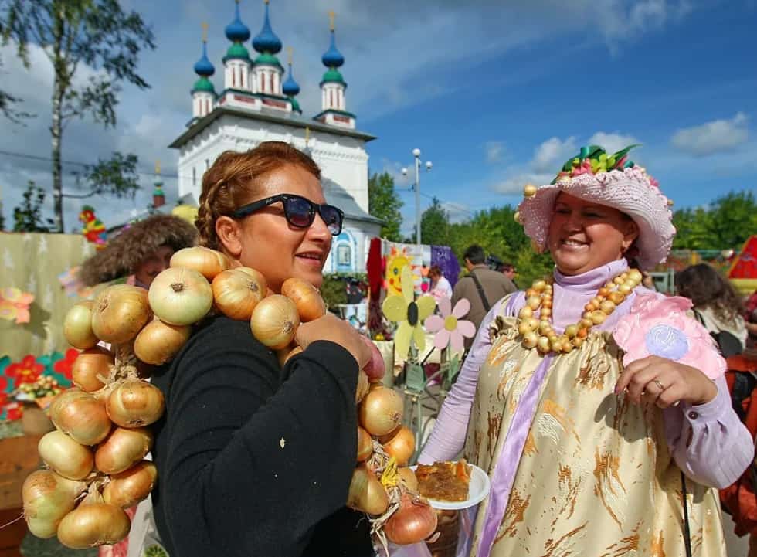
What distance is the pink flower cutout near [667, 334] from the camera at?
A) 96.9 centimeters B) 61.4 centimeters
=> A) 96.9 centimeters
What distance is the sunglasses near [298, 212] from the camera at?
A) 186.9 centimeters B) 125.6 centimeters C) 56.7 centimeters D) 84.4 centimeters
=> D) 84.4 centimeters
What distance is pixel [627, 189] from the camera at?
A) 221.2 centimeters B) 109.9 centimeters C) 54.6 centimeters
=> B) 109.9 centimeters
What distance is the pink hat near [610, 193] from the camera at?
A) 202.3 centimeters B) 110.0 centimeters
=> B) 110.0 centimeters
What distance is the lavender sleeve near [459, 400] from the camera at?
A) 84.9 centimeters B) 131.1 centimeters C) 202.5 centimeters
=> B) 131.1 centimeters
